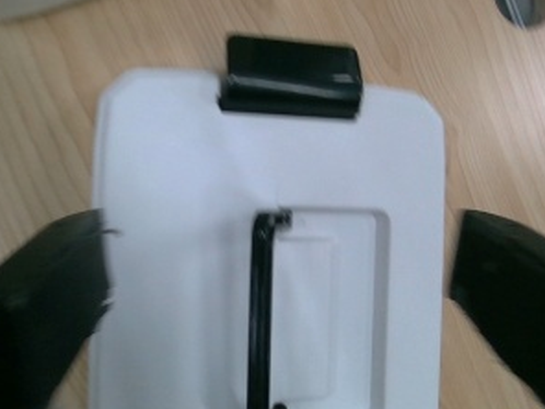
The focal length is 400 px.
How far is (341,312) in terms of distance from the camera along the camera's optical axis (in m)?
0.214

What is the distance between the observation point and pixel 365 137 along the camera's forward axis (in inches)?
8.23

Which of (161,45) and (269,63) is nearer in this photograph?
(269,63)

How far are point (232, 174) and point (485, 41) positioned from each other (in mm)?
184

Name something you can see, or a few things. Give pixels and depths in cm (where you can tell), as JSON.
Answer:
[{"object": "thin black handle", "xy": [258, 317], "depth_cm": 18.2}, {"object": "black clip", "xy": [291, 76], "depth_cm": 18.4}, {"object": "lid", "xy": [271, 262]}]

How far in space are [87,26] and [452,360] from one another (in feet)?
0.914

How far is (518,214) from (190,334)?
213 millimetres

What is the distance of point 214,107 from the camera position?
187mm

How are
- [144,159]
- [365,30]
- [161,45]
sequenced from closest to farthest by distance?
[144,159], [161,45], [365,30]

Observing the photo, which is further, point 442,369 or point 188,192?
point 442,369

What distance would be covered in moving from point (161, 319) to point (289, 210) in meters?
0.080

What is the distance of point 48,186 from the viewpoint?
7.53 inches

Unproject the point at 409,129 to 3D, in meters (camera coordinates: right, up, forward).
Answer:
(0.072, 0.040, 0.217)

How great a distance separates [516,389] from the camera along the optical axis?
260 millimetres

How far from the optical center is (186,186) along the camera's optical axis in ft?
0.607

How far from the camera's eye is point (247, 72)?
7.03 inches

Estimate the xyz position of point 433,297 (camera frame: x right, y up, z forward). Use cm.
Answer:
(8.8, -5.1, 22.5)

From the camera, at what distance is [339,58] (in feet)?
0.634
